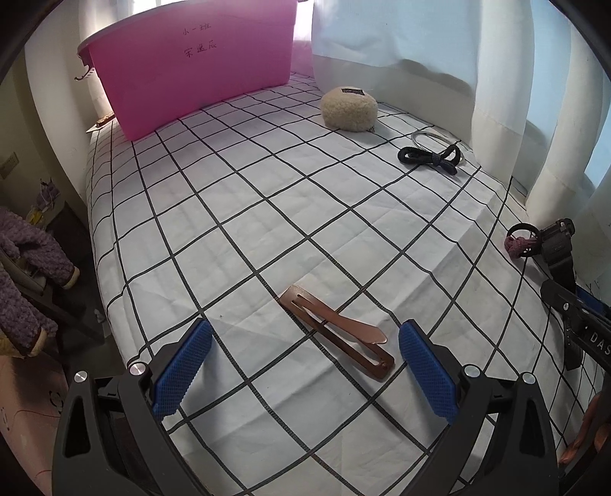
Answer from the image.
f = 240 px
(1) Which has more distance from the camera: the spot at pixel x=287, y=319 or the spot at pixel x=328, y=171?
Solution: The spot at pixel x=328, y=171.
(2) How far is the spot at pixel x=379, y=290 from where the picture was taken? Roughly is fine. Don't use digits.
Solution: Five inches.
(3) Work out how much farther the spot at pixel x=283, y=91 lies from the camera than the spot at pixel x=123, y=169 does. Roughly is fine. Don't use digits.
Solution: Five inches.
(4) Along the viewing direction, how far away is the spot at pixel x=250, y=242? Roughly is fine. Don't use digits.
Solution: Six inches.
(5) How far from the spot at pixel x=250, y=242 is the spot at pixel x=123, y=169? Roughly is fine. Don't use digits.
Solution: Eight inches.
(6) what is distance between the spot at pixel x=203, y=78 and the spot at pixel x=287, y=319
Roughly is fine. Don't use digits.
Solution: Thirteen inches.
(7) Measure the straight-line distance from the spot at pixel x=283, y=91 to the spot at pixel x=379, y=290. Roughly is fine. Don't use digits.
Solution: Fourteen inches.
